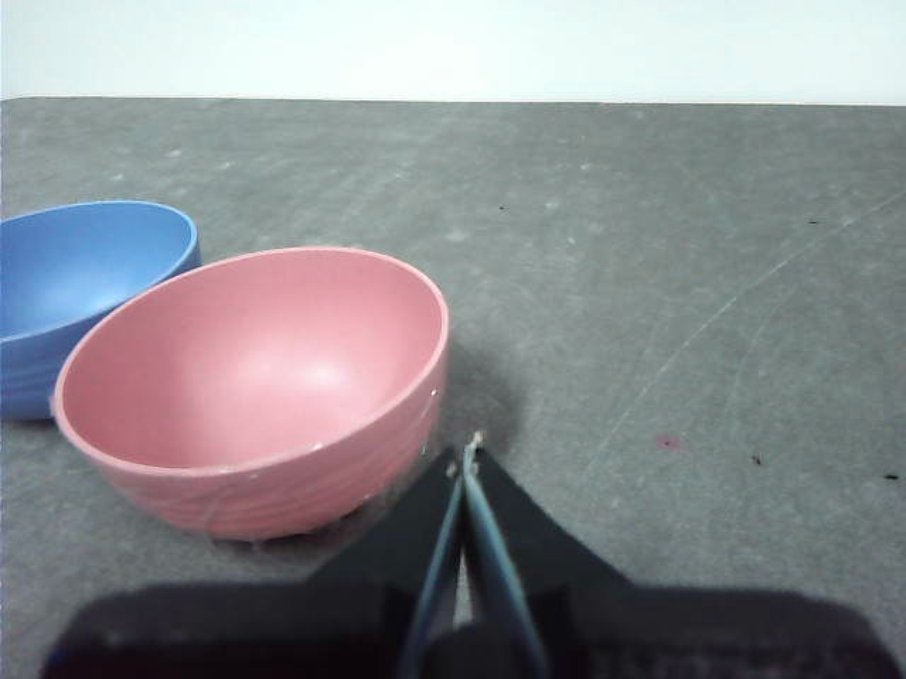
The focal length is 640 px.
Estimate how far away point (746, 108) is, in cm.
67.0
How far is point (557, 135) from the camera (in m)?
0.641
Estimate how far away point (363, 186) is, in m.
0.565
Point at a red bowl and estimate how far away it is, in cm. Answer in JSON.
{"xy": [261, 384], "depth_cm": 31.7}
